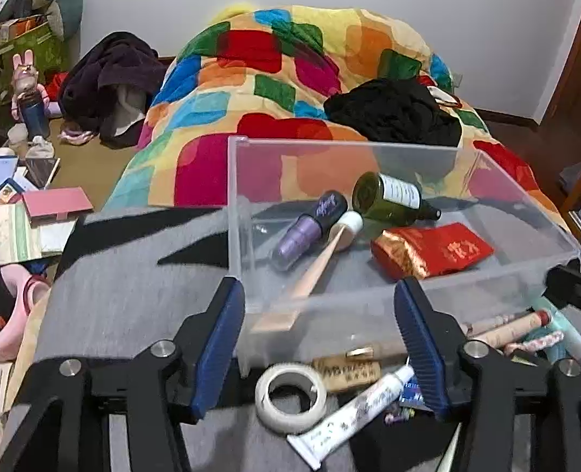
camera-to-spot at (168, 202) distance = 412 mm
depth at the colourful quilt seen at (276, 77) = 704 mm
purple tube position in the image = (307, 226)
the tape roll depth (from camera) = 186 mm
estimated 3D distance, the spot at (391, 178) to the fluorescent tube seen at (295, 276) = no fluorescent tube visible
